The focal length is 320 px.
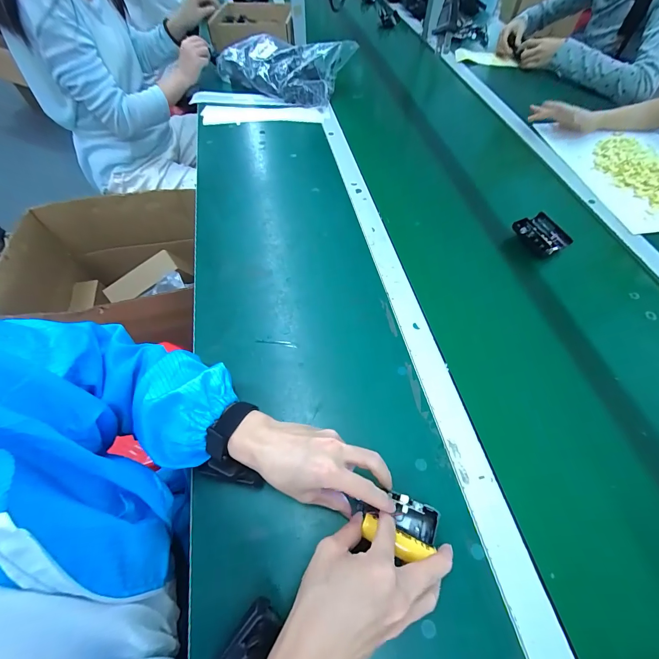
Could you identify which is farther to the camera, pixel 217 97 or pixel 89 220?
pixel 89 220

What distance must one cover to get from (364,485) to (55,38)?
1107 mm

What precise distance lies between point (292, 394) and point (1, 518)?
0.924 feet

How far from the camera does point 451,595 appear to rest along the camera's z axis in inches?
12.27

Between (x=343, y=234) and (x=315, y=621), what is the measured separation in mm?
531

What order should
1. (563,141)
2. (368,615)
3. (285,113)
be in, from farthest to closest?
(285,113) → (563,141) → (368,615)

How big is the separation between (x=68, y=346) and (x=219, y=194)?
46.8cm

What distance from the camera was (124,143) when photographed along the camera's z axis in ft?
3.010

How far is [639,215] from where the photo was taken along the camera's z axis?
0.603 meters

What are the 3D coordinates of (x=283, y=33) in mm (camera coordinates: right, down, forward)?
(-144, -928, 1002)

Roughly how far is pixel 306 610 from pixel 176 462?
7.10 inches

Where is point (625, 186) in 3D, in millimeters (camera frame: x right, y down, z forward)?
(596, -288, 642)

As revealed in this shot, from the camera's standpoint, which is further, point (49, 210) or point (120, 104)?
point (49, 210)

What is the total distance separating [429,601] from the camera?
26.2 cm

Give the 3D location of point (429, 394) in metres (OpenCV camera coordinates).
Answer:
(0.131, 0.085, 0.420)

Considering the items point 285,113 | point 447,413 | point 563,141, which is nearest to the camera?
point 447,413

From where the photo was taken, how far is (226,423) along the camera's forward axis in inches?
12.60

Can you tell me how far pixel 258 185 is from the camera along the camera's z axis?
0.671 m

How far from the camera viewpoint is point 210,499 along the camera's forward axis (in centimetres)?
36.2

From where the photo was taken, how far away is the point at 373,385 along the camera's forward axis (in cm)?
42.3

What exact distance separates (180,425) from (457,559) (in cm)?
31.3

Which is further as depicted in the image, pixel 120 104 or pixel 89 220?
pixel 89 220

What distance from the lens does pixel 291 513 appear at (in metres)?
0.355
